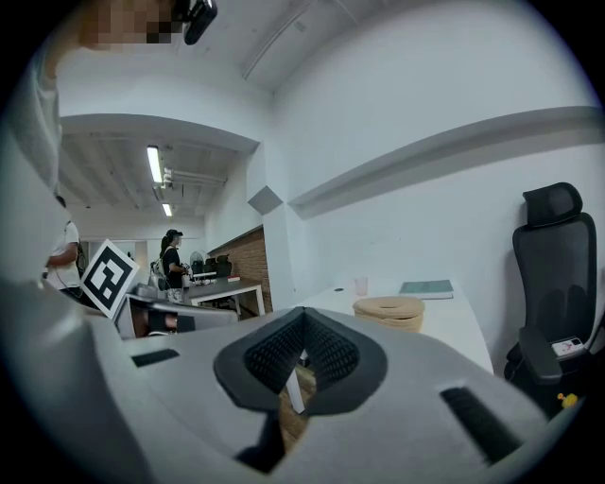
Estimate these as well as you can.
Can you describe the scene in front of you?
I'm in a white-walled office or workshop, with a dark gripper at the bottom centre of my view. A white table holds a round tan container and a teal book-like item, and a black office chair stands on the right. In the background on the left, people are near a long table under ceiling lights.
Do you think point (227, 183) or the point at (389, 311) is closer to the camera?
the point at (389, 311)
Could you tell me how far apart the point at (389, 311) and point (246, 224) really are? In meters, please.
approx. 2.10 m
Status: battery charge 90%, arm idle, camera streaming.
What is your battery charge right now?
90%
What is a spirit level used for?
Checking whether a surface is level
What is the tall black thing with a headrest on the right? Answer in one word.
Chair
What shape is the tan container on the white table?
Round, with a flat top
